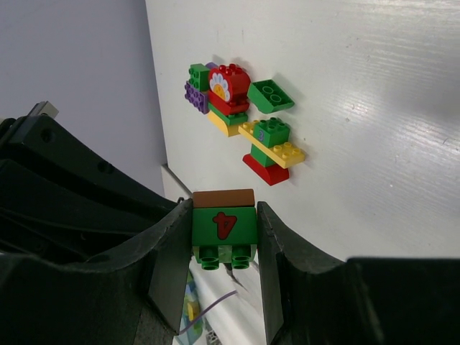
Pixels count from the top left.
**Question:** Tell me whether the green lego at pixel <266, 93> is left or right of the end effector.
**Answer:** right

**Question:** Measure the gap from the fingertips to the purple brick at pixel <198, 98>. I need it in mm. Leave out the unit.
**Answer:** 320

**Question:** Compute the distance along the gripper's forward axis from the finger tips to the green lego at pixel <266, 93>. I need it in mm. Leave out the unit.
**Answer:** 197

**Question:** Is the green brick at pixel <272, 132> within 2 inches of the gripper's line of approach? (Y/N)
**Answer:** N.

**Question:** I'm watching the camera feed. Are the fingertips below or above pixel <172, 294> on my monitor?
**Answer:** Above.

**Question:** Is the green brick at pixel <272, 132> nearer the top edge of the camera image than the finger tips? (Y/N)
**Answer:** Y.

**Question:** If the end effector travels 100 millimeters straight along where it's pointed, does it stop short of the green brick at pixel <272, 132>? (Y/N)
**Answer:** Y.

